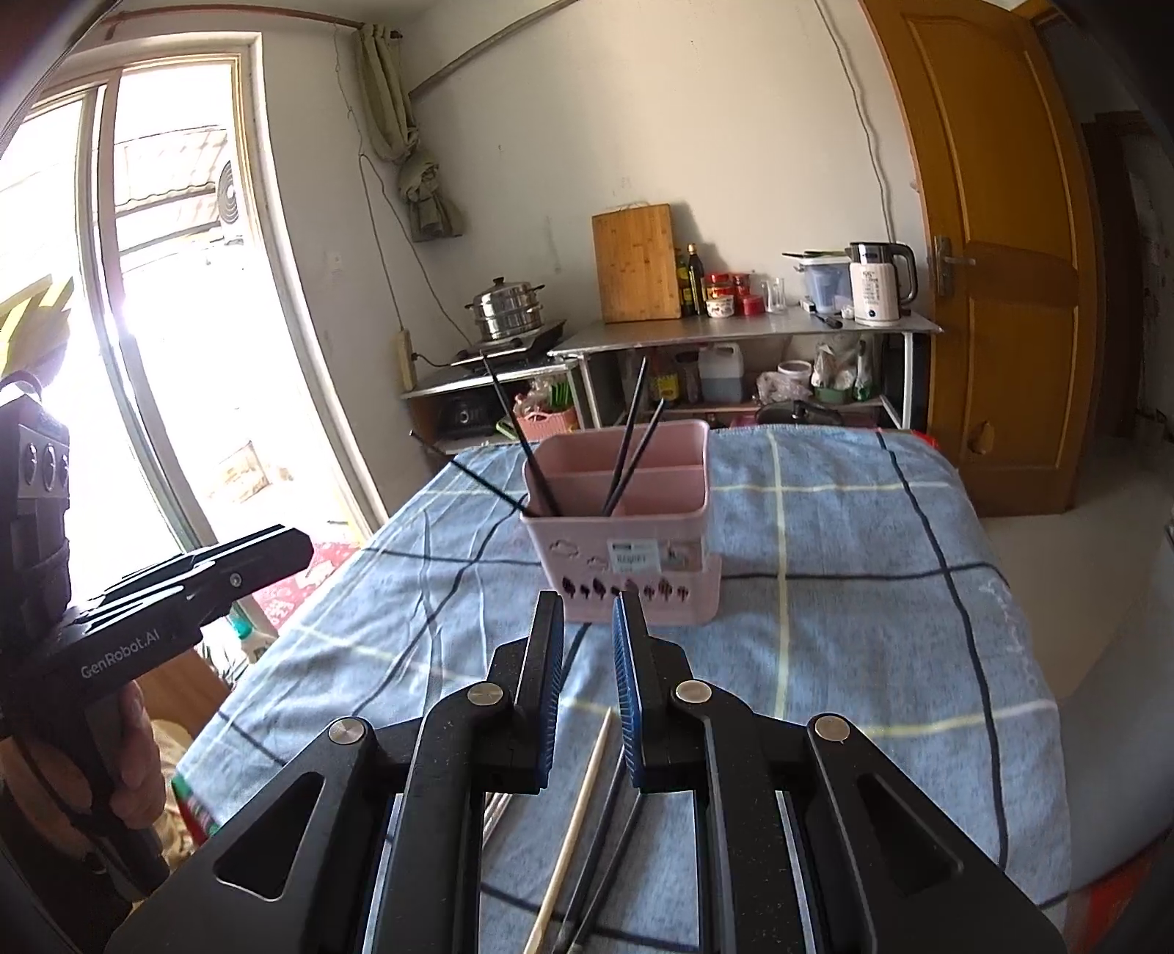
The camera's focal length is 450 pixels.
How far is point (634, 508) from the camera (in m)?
0.367
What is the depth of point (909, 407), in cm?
105.9
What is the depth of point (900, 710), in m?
0.225
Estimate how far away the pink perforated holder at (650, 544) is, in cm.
35.3
